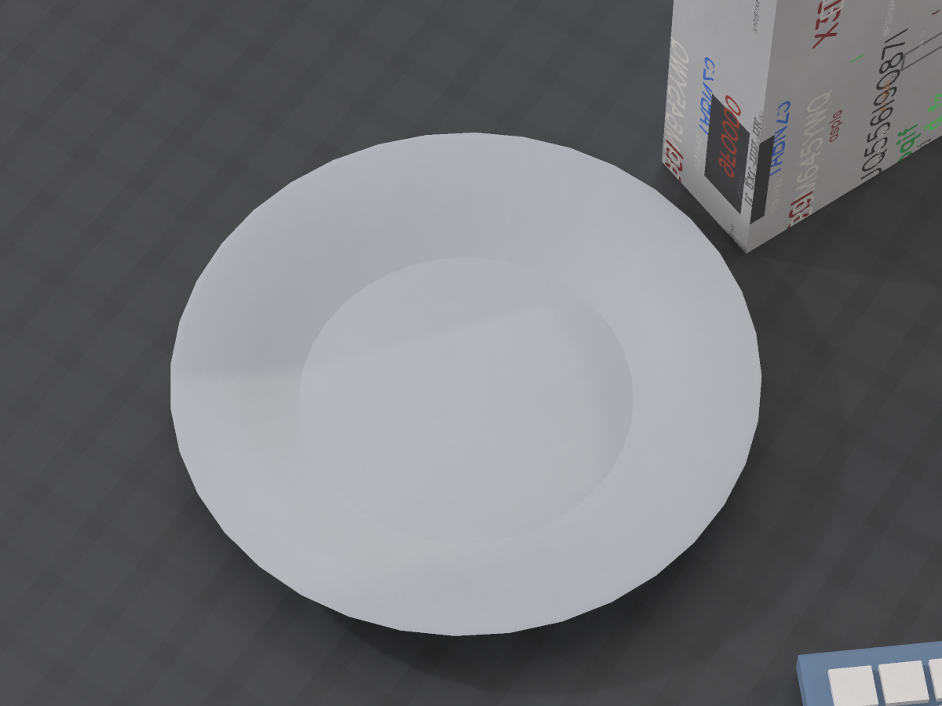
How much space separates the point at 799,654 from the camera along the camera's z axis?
3.547 ft

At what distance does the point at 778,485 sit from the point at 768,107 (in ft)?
0.490

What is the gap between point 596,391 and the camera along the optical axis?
1140mm

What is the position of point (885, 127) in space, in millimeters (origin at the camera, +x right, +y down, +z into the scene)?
(171, -93, 1171)

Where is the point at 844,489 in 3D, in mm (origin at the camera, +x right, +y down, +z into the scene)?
(147, 54, 1119)

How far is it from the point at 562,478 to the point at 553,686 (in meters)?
0.089

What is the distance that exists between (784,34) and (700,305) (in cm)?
13.3

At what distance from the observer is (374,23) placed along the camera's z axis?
1.248 metres

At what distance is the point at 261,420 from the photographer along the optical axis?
112.9cm

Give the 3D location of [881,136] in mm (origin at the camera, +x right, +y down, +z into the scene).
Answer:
(170, -90, 1175)

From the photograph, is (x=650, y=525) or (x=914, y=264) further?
(x=914, y=264)

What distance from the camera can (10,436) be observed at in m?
1.137

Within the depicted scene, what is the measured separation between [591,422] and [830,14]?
189 millimetres

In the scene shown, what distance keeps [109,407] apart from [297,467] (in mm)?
84

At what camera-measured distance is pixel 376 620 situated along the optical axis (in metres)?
1.065

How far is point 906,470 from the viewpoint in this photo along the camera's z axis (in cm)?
112.3

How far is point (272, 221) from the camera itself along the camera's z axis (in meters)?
1.166

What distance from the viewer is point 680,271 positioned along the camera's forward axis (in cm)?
115.4

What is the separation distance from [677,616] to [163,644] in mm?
197
